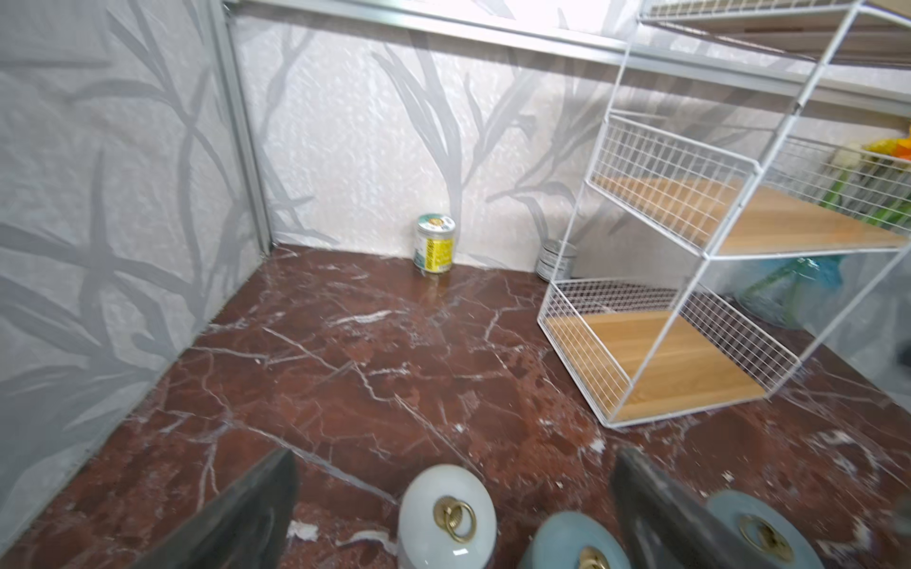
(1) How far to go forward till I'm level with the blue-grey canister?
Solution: The blue-grey canister lies ahead of the gripper tips, along the gripper axis, by 2.7 inches.
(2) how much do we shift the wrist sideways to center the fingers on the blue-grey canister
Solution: The arm's lateral step to align the jaws with the blue-grey canister is 3.5 inches to the right.
